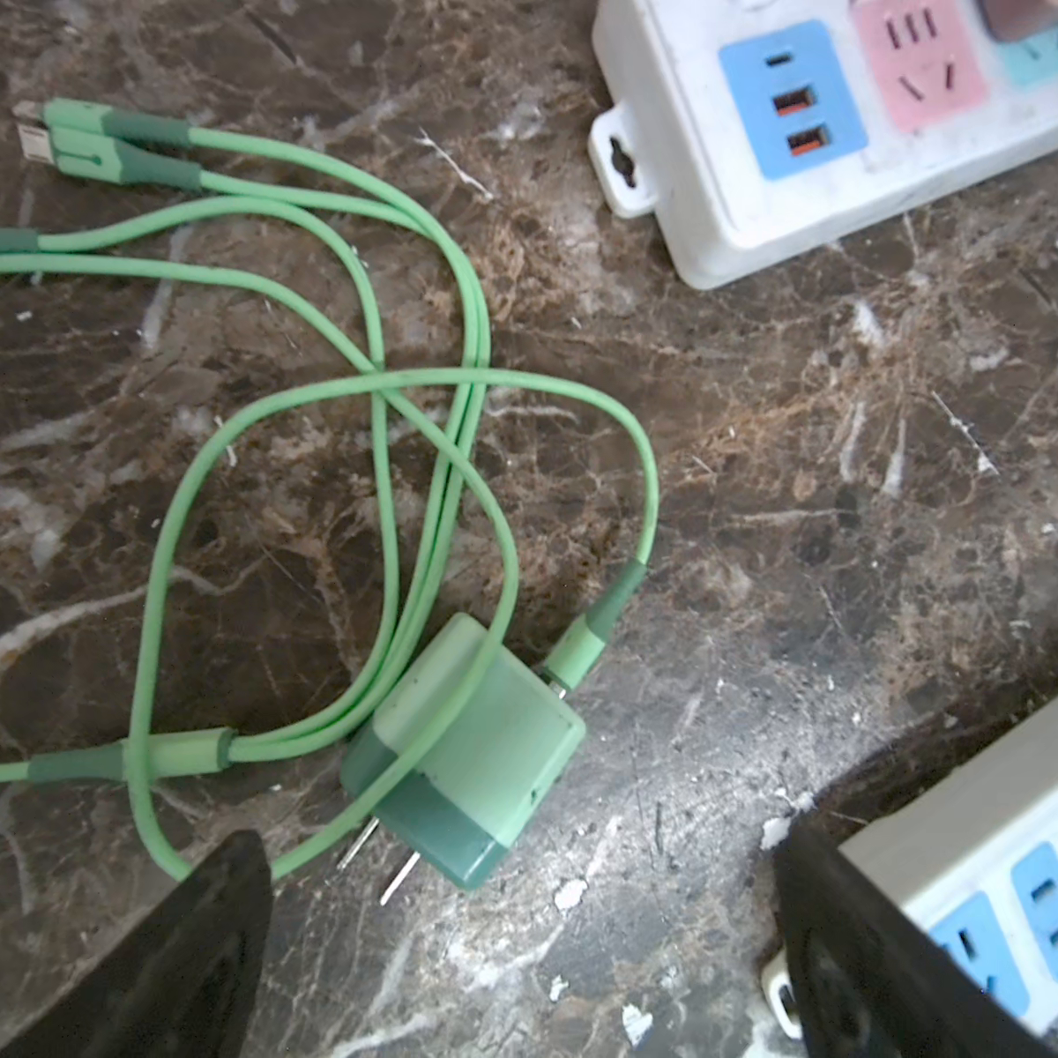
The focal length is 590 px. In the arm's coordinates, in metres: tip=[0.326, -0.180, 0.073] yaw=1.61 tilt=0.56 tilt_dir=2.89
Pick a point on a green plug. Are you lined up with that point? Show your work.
Green plug: at (472, 750)
Going straight down, the gripper lands at: (485, 782)
Error right in the image ≈ -0.003 m
Error up in the image ≈ 0.007 m
Image right, in the arm's axes = (cos(yaw), sin(yaw)) = (cos(1.61), sin(1.61)) = (-0.039, 0.999)
Image up, in the arm's axes = (-sin(yaw), cos(yaw)) = (-0.999, -0.039)
Move = error right × image right + error up × image up = -0.003 × (-0.039, 0.999) + 0.007 × (-0.999, -0.039) = (-0.007, -0.003) m
New position = tip + move = (0.326, -0.180) + (-0.007, -0.003) = (0.319, -0.183) m
Distance to move = √((-0.007)² + (-0.003)²) = 0.008 m
Lined up (within 0.02 m)? 0.008 < 0.02, so yes
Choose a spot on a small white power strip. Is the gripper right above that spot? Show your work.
Small white power strip: at (1040, 825)
Going straight down, the gripper lands at: (485, 782)
Error right in the image ≈ 0.150 m
Error up in the image ≈ -0.019 m
Image right, in the arm's axes = (cos(yaw), sin(yaw)) = (cos(1.61), sin(1.61)) = (-0.039, 0.999)
Image up, in the arm's axes = (-sin(yaw), cos(yaw)) = (-0.999, -0.039)
Move = error right × image right + error up × image up = 0.150 × (-0.039, 0.999) + (-0.019) × (-0.999, -0.039) = (0.013, 0.151) m
New position = tip + move = (0.326, -0.180) + (0.013, 0.151) = (0.339, -0.029) m
Distance to move = √(0.013² + 0.151²) = 0.152 m
Lined up (within 0.02 m)? 0.152 ≥ 0.02, so no
